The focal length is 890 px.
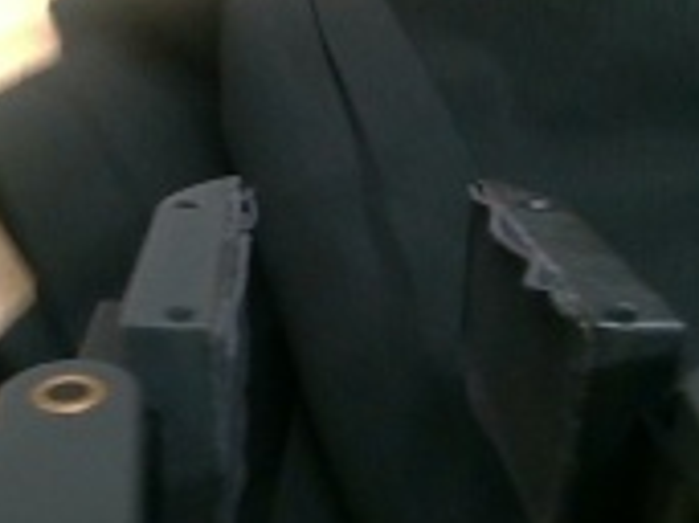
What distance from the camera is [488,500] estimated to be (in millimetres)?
128

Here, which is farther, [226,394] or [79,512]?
[226,394]

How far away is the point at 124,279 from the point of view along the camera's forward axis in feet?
0.52

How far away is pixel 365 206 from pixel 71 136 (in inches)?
2.31

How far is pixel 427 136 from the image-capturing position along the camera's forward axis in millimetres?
166

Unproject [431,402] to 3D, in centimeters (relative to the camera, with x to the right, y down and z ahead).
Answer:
(1.2, 2.1, 13.5)

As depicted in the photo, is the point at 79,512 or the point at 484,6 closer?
the point at 79,512

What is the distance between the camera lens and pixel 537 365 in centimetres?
8.9

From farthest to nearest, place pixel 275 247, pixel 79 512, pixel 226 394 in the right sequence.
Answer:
pixel 275 247 → pixel 226 394 → pixel 79 512

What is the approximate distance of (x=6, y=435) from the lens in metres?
0.07

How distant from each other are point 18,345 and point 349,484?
0.07m

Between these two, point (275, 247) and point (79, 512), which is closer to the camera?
point (79, 512)

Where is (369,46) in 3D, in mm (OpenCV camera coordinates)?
(4, -41, 171)

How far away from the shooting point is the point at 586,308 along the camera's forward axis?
8.1 centimetres

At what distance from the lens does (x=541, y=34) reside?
0.648 ft

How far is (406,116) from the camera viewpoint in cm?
16.7

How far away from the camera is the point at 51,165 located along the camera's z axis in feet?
0.53

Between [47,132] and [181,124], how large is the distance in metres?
0.03

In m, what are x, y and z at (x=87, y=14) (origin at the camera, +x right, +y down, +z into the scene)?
(-0.055, -0.052, 0.182)

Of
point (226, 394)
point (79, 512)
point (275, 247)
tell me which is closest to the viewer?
point (79, 512)

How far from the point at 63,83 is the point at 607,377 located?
0.13 meters

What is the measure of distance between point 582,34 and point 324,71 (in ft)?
0.21
